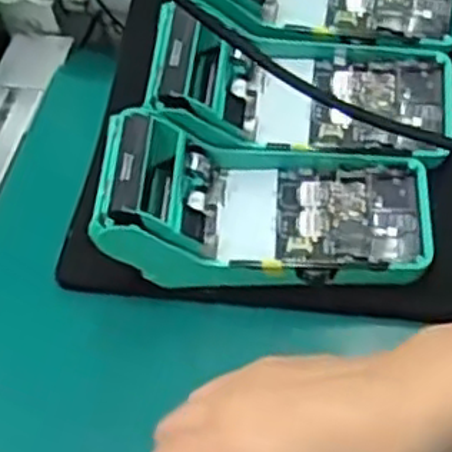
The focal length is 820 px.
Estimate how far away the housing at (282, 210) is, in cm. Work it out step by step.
Edge pixels: (96, 187), (434, 253)
True span ≈ 18.7 cm
Span in pixels = √((434 - 96)² + (253 - 187)²) = 344 px
Distance = focal length × true span / span in pixels = 820 × 18.7 / 344 = 44.6 cm
